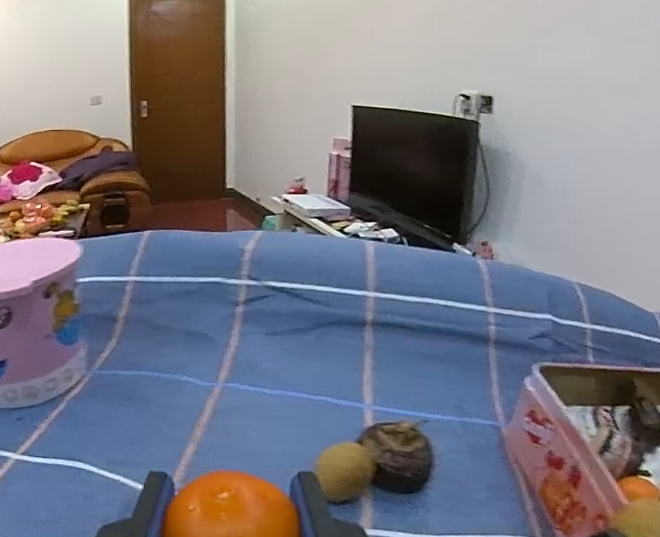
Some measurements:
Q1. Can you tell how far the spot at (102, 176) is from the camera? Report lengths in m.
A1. 2.958 m

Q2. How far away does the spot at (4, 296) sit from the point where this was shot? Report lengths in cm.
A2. 19.1 cm

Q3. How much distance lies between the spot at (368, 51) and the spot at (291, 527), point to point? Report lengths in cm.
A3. 243.3 cm

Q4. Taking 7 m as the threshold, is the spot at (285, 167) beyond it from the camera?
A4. no

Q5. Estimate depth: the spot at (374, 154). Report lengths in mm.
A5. 1987 mm

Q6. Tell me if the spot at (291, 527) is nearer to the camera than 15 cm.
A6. yes

